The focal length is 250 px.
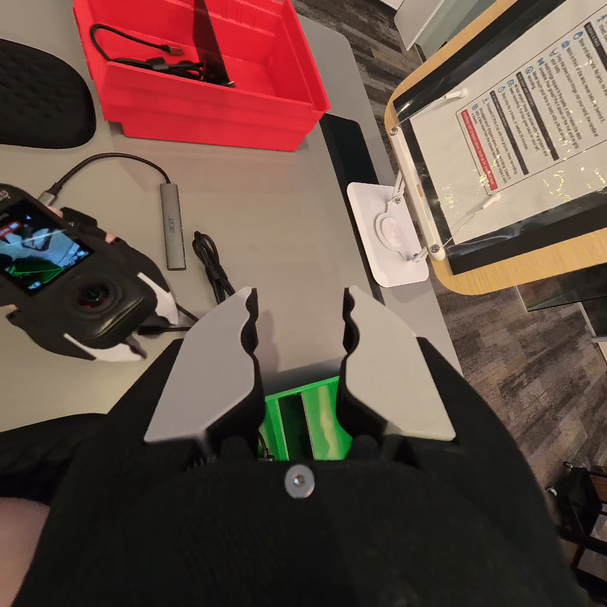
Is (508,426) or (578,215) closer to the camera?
(578,215)

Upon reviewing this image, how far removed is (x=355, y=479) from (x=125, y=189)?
40.4 cm

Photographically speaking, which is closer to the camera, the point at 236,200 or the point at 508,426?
the point at 236,200

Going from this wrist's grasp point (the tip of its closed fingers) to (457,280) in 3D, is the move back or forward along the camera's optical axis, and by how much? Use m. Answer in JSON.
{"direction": "forward", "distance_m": 0.211}

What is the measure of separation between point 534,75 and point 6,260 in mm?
509

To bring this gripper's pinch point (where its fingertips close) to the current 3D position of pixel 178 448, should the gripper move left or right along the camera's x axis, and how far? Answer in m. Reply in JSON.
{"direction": "left", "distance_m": 0.028}

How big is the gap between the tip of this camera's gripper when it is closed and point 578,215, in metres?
0.34

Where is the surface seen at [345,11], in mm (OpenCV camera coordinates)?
(363, -2513, 2192)

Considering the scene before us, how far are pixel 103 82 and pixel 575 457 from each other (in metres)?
3.21

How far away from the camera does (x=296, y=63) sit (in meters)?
0.42

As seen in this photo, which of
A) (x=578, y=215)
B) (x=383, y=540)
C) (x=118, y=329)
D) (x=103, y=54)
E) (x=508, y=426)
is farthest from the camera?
(x=508, y=426)

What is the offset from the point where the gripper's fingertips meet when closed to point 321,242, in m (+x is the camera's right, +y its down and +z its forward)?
(0.033, -0.101, 0.302)

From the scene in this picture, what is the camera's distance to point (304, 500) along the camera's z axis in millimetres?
48

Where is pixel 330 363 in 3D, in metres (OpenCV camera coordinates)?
(0.041, 0.093, 0.394)

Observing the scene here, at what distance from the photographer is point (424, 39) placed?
266.5cm

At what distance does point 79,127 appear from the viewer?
30.3 centimetres

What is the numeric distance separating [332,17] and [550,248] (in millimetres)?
2875

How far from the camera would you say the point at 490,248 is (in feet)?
1.08

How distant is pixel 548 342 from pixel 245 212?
2990 millimetres

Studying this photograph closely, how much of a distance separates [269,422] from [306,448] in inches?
2.40

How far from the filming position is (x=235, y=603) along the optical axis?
1.45 inches

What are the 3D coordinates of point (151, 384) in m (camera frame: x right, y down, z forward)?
(-0.045, 0.024, 0.075)

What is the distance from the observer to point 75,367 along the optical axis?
259 millimetres

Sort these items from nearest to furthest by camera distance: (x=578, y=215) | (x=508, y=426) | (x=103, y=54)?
(x=578, y=215) → (x=103, y=54) → (x=508, y=426)

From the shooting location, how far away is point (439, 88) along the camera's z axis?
355 mm

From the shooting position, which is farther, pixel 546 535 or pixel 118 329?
pixel 118 329

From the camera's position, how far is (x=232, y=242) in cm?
37.2
